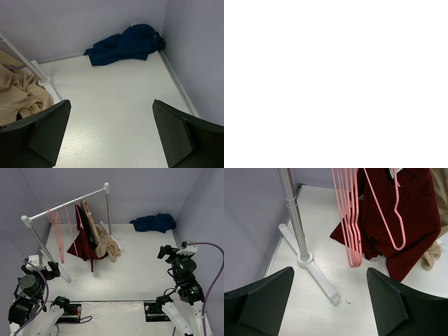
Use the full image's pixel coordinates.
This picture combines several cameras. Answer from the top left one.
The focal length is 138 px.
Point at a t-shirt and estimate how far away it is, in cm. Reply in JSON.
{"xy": [126, 43], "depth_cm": 64.0}
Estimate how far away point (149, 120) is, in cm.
47.7
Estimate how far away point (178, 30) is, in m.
0.549
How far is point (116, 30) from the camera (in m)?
0.676
